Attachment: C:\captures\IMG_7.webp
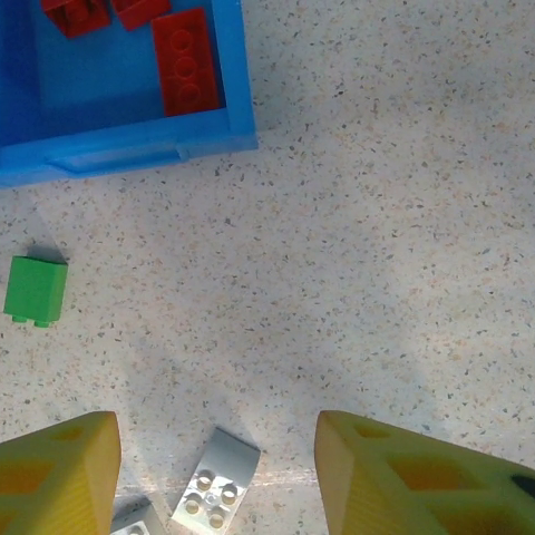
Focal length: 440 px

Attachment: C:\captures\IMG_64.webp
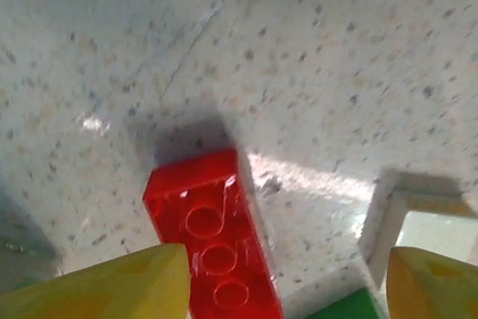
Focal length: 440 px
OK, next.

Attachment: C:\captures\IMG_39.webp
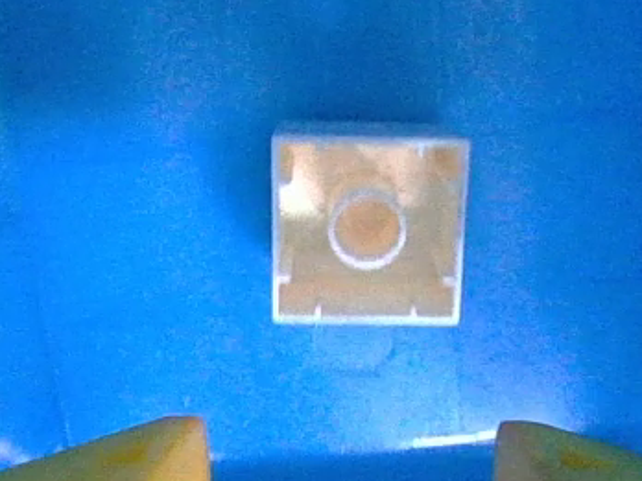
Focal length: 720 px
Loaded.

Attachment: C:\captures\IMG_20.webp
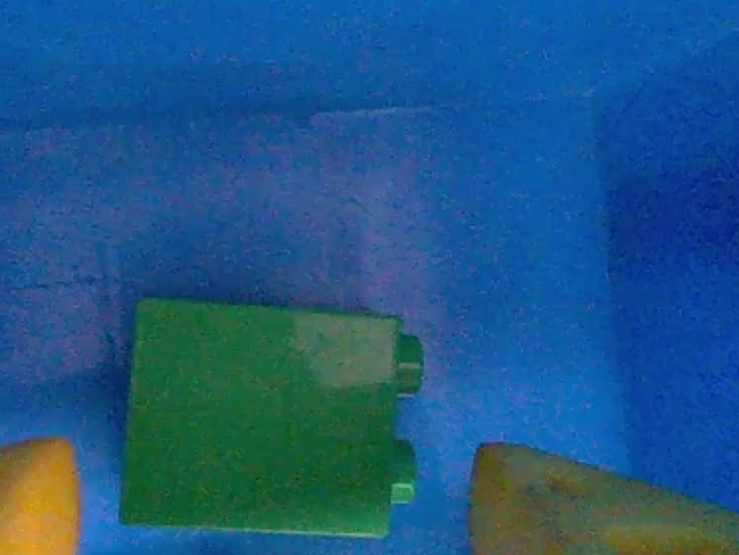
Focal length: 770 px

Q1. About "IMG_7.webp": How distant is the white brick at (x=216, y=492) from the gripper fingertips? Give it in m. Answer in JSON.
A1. {"answer_m": 0.186}

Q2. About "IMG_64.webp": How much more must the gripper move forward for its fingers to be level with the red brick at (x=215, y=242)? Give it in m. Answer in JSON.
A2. {"answer_m": 0.044}

